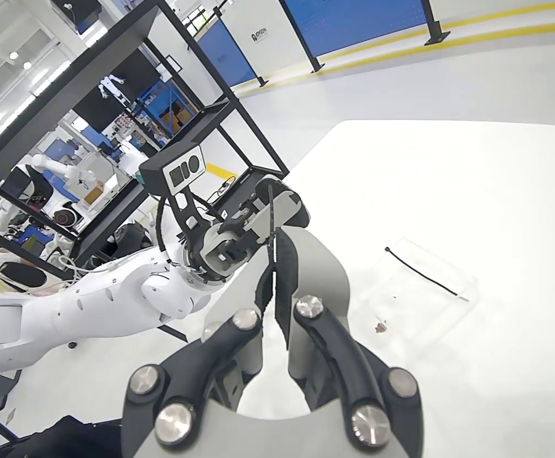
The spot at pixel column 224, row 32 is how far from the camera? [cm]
394.2
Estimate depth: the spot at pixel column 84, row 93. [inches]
35.2
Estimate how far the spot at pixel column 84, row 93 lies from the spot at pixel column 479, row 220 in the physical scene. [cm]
116.7
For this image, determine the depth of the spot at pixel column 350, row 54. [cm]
289.2
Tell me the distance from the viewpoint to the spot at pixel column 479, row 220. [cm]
31.2
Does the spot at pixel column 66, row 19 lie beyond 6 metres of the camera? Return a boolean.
false
